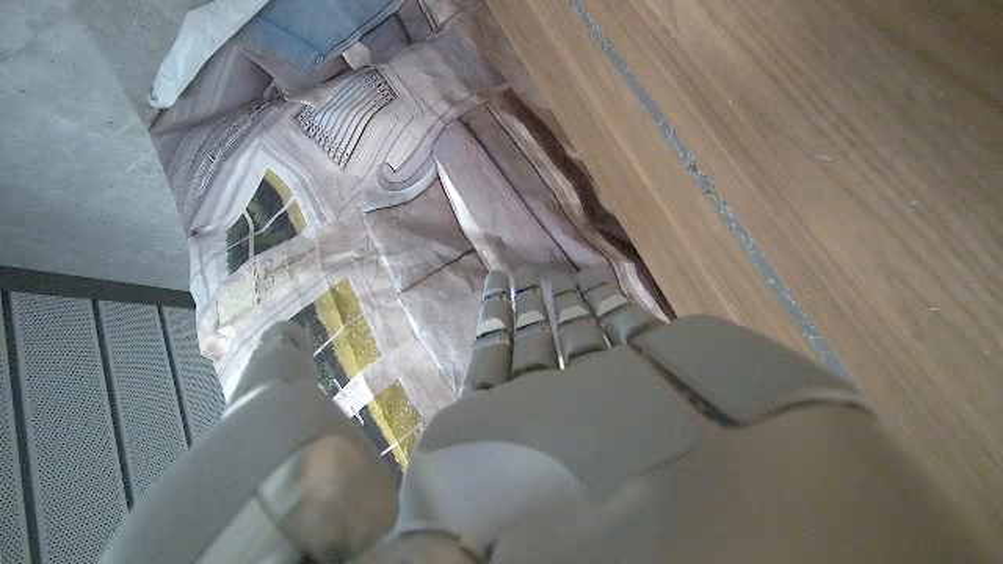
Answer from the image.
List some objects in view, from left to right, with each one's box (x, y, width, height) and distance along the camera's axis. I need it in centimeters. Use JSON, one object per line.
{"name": "gray perforated metal panel", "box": [99, 302, 87, 201], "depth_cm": 119.3}
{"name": "gray perforated metal panel", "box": [163, 307, 61, 136], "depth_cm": 138.1}

